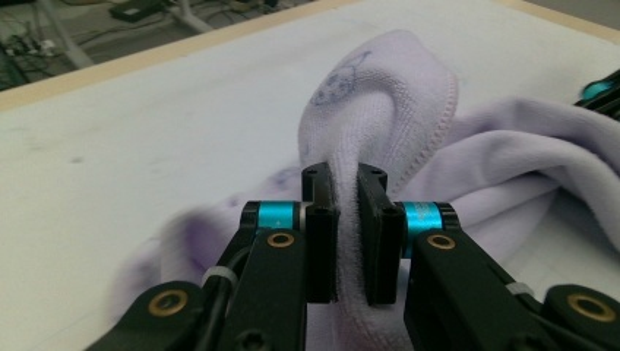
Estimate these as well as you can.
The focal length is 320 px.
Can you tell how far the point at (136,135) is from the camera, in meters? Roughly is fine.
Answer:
0.24 m, roughly.
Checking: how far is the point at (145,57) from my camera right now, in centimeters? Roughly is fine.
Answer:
31 cm.
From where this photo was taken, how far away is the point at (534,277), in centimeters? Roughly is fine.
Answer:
I'd say 17 cm.
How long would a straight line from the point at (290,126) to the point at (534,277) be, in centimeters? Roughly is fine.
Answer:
They're about 18 cm apart.
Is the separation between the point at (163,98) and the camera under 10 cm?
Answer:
no
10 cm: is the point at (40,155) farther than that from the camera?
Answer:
yes
